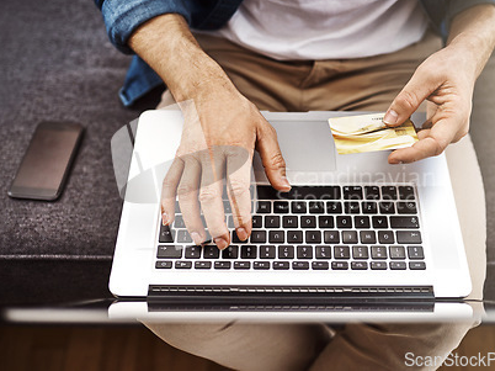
Input: Please work out how wide the black smartphone is. (in cm)
Output: 5.8
Input: How far is it from the black smartphone at (47, 162) over to the gold credit card at (370, 133), in cm?
Output: 41.4
Input: How far does the black smartphone lie from the point of view of this shot, in cm?
Output: 77.6
Input: What does the laptop keyboard measure lengthwise, in cm?
Output: 27.1
Input: How long is the laptop at (294, 233) in actual size, in cm?
Output: 34.7
Input: In this picture, how far from the camera is the gold credit card at (370, 133), in cm?
Output: 61.7
